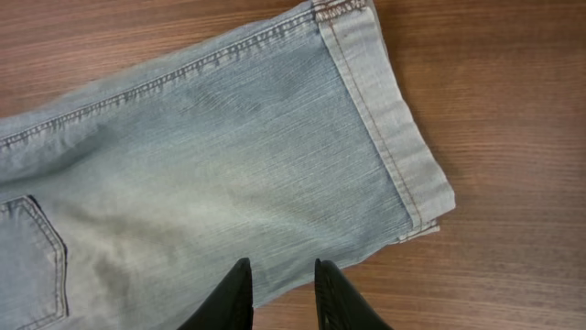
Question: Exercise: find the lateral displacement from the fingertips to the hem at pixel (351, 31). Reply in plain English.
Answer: Relative to the jaws, the side-to-side position of the hem at pixel (351, 31) is 1.8 inches to the right.

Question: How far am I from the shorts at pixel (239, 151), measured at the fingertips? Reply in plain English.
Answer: Distance from the fingertips to the shorts: 6.6 inches.

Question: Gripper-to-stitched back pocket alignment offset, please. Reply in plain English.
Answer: Pointing the fingers straight at the stitched back pocket calls for a shift of 9.9 inches to the left and 6.9 inches down.

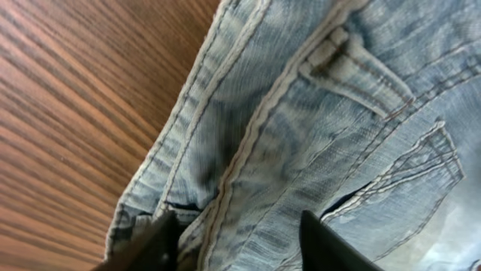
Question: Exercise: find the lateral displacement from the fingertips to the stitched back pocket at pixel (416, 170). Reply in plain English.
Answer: Relative to the jaws, the side-to-side position of the stitched back pocket at pixel (416, 170) is 4.7 inches to the right.

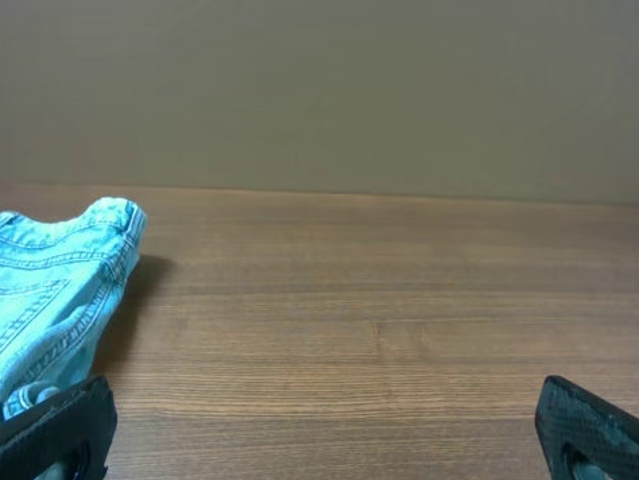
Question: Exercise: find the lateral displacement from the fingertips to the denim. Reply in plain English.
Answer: Relative to the jaws, the side-to-side position of the denim is 10.5 inches to the left.

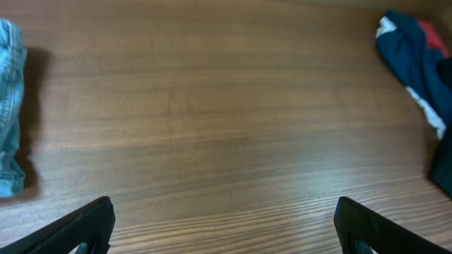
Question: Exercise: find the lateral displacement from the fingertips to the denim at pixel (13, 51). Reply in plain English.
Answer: Relative to the jaws, the side-to-side position of the denim is 12.2 inches to the left.

